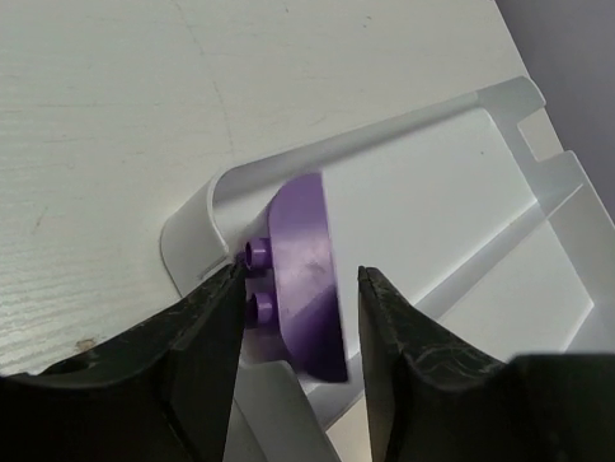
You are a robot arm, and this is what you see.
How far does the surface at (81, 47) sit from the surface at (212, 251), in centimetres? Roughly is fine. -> Best guess: 9cm.
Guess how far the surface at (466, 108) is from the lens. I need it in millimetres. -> Roughly 316mm.
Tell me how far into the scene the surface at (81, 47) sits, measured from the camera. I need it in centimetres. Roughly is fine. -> Maybe 17cm.
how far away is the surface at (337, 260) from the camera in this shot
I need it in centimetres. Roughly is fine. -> Estimated at 21cm.
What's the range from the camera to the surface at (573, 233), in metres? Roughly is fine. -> It's 0.33m away.
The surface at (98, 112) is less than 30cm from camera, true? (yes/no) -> yes
